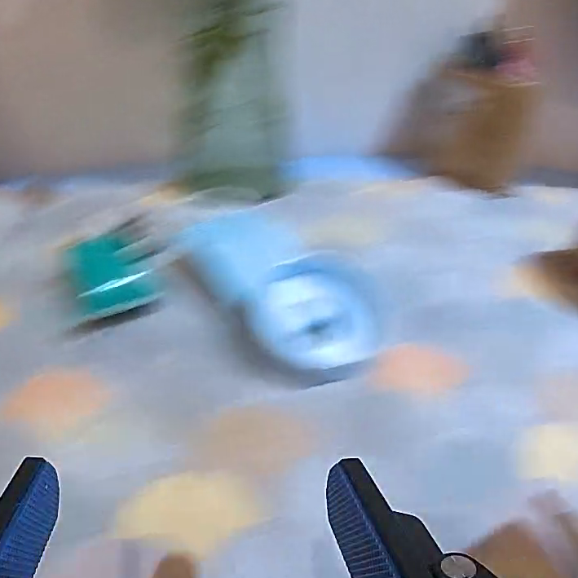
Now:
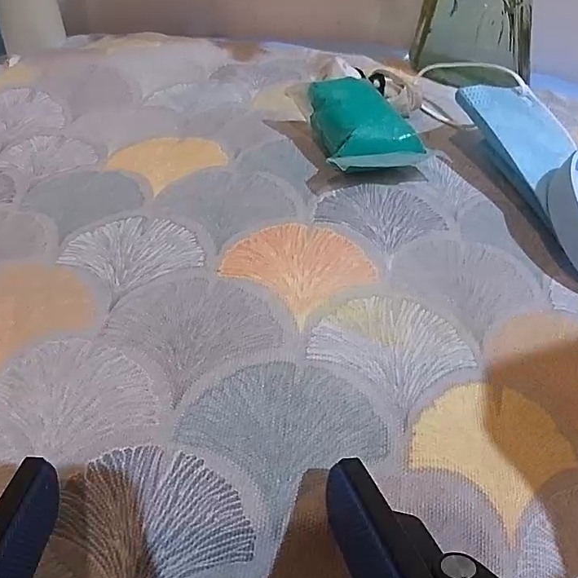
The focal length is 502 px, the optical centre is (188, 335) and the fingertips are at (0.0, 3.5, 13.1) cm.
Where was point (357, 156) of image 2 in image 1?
[99, 309]
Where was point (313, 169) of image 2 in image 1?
[72, 320]
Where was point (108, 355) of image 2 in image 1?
out of view
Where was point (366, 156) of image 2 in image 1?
[105, 308]
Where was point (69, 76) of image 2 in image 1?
out of view
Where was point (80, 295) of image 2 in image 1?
out of view
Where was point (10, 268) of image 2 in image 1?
out of view
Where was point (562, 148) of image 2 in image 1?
[269, 265]
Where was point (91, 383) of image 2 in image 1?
out of view
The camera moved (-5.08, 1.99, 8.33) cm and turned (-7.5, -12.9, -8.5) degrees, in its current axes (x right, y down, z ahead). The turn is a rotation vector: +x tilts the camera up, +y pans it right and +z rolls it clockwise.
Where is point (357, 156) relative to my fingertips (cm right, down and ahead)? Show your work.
Same point in image 1: (99, 309)
Lens distortion: too large to triangulate
Depth by eye ≈ 18.7 cm
Right of the camera ≈ 6.9 cm
Down from the camera ≈ -7.3 cm
Offset = (right, down, depth) − fingertips = (6.9, -7.3, 18.7) − (0.0, 3.5, 13.1) = (6.9, -10.8, 5.6) cm
Between the fingers? no
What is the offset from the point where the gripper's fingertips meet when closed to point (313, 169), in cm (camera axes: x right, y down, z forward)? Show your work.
Same point in image 1: (72, 320)
Lens distortion: too large to triangulate
Depth by eye ≈ 20.6 cm
Right of the camera ≈ 5.4 cm
Down from the camera ≈ -7.2 cm
Offset = (right, down, depth) − fingertips = (5.4, -7.2, 20.6) − (0.0, 3.5, 13.1) = (5.4, -10.7, 7.5) cm
Between the fingers? no
